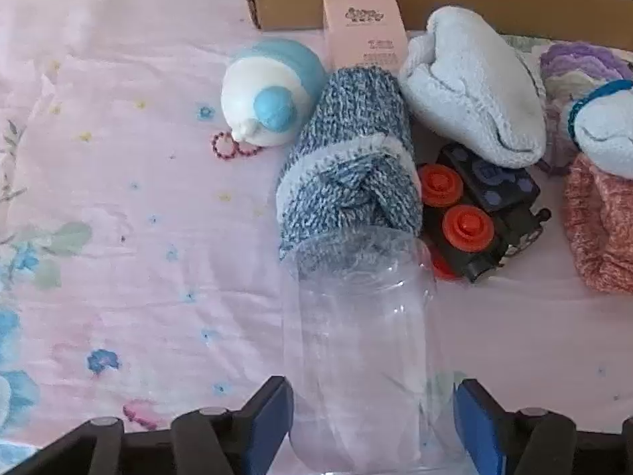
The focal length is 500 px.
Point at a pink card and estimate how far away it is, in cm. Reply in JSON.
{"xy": [364, 23], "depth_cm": 22.5}
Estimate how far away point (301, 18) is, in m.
0.254
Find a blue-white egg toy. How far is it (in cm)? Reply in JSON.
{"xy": [274, 81], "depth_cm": 18.8}
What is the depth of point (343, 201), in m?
0.155
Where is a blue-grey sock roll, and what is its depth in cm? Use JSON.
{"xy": [348, 171], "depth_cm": 15.6}
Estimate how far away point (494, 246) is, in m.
0.181
